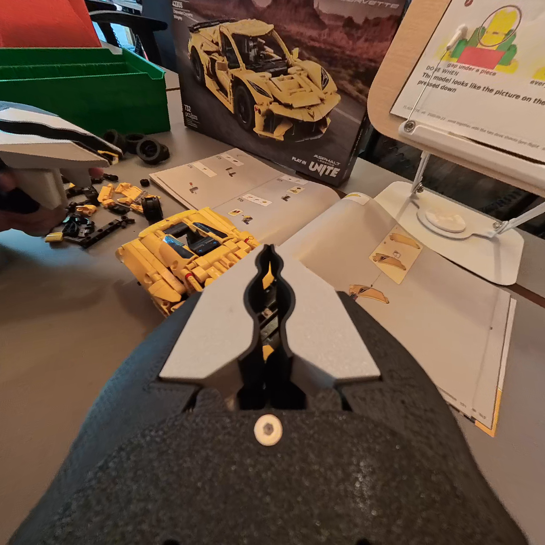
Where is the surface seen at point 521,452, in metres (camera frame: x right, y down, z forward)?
(0.205, 0.148, 0.188)

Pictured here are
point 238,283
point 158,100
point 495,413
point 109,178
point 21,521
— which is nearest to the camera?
point 238,283

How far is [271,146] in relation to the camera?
0.440 m

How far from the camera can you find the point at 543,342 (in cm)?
25.6

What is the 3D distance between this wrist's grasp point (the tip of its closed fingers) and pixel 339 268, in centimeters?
14.5

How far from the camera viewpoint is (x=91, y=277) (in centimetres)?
25.4

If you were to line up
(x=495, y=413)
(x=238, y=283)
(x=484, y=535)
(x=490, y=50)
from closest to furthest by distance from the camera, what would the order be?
(x=484, y=535) → (x=238, y=283) → (x=495, y=413) → (x=490, y=50)

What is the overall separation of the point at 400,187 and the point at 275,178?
0.804 feet

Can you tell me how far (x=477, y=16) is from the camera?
227 millimetres

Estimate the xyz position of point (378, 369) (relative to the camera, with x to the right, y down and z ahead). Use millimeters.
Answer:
(31, 28, 66)

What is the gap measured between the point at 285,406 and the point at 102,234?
29.3 cm

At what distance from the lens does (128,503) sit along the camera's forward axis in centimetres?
4.0

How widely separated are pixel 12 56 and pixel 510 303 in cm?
91.5

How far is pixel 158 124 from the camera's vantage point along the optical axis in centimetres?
48.4

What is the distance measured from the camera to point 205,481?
4.2 cm

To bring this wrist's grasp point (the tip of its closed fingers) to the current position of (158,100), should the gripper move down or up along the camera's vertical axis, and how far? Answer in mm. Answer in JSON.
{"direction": "up", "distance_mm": 327}

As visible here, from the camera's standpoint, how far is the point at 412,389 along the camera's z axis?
0.061 meters

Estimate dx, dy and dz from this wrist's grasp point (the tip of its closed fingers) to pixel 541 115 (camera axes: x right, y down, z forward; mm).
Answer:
(254, -133, 63)

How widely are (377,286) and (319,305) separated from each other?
21.9cm

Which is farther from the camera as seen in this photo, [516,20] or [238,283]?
[516,20]

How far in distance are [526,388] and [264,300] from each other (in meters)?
0.270

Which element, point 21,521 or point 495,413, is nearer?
point 21,521

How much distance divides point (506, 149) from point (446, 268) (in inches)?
5.72

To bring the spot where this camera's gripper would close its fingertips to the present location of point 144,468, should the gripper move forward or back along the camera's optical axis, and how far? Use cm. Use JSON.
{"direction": "back", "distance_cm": 10.8}

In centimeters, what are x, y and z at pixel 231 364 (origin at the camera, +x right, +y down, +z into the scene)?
(-1.2, 2.7, 6.7)

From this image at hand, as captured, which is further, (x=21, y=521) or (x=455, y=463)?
(x=21, y=521)

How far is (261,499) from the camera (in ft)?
0.133
